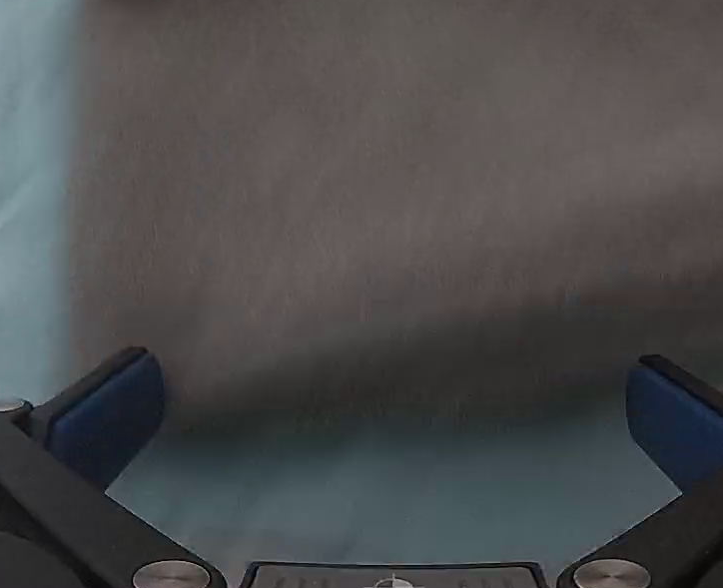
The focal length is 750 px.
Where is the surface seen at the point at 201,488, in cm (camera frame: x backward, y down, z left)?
(-16.5, 4.5, 3.7)

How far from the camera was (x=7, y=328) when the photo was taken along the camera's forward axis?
186 mm

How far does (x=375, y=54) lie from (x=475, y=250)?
72mm

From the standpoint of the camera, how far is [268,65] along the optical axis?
19.2cm

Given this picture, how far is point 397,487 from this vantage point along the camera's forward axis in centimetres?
16.9

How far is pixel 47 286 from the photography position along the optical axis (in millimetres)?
192

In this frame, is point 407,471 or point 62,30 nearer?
point 407,471

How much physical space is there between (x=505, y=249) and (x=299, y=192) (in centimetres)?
5.0

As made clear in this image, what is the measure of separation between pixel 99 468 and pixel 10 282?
0.321ft

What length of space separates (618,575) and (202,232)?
124 mm

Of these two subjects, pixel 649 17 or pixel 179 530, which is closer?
pixel 179 530

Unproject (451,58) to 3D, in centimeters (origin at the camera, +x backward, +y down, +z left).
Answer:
(-19.7, -6.4, -2.5)

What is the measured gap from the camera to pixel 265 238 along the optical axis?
0.537 feet

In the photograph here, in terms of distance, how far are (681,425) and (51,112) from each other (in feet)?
0.66

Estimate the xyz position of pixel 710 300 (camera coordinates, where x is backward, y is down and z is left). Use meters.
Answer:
(-0.154, 0.003, -0.077)

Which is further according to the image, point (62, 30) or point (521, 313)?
point (62, 30)

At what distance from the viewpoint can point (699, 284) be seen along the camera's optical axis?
0.15 m

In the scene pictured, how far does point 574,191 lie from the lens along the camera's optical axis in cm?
16.6

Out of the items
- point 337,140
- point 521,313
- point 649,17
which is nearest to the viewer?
point 521,313

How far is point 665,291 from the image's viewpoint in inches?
5.97

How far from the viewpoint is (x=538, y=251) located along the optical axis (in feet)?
0.50

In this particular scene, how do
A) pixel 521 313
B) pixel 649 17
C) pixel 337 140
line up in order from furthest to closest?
pixel 649 17, pixel 337 140, pixel 521 313

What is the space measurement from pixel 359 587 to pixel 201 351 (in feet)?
0.30
